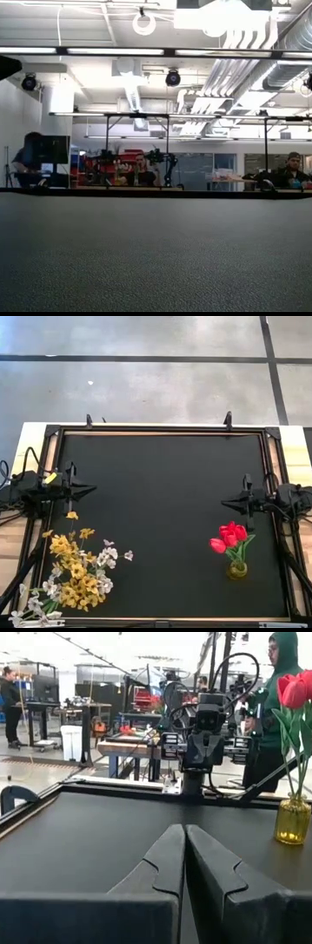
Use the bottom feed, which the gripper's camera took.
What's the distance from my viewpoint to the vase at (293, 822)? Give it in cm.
54.7 cm
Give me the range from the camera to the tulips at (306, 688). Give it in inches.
16.5 in
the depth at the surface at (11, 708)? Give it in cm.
513.2 cm
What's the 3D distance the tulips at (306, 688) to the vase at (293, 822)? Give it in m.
0.257 m
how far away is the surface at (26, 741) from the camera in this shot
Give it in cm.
566.7 cm
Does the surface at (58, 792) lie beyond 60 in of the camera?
no
